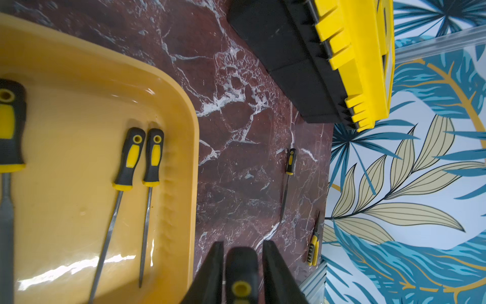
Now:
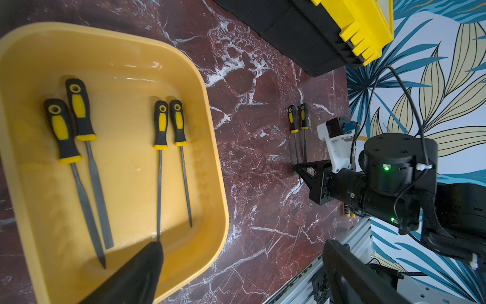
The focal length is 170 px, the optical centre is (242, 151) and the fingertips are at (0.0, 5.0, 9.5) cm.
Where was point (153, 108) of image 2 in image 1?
[124, 136]
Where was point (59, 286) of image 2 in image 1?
out of view
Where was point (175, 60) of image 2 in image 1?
[165, 88]
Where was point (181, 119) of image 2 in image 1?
[158, 154]
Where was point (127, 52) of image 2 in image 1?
[102, 65]
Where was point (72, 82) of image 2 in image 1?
[3, 86]
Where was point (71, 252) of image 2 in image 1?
out of view
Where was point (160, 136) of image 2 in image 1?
[124, 174]
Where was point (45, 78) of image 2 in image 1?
out of view
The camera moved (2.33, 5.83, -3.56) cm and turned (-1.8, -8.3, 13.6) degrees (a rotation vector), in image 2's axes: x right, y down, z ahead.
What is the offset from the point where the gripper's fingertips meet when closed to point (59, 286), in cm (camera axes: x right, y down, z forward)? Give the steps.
In image 1: out of view, so can't triangulate
Estimated depth ~ 13.9 cm
Right of the camera ~ -15.0 cm
Down from the camera ~ 10.4 cm
From the fingertips = (right, down, depth) - fingertips = (-15.0, 10.4, 13.9) - (0.0, 5.0, 9.5) = (-15.0, 5.4, 4.4) cm
Would the fingertips close on that exact spot? no
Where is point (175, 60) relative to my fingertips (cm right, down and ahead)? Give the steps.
In image 1: (165, 88)
Lens distortion: small
With the camera's turn undone = (165, 88) rotated by (1.8, 8.3, -13.6) degrees = (180, 102)
Shift in y = 102 - 60 = 42 px
Pixels from centre = 102 - 151 = -49 px
Depth = (focal length * move down - pixels from centre * move ahead) / shift = (170 * 5.83 - (-49) * (-3.56)) / 42 = (991.1 - 174.44) / 42 = 816.66 / 42 = 19.4 cm
Right of the camera ~ -7.8 cm
Down from the camera ~ -9.7 cm
From the fingertips = (right, down, depth) - fingertips = (-7.8, -9.7, 19.4) - (0.0, 5.0, 9.5) = (-7.8, -14.7, 9.9) cm
Would the fingertips close on that exact spot? no
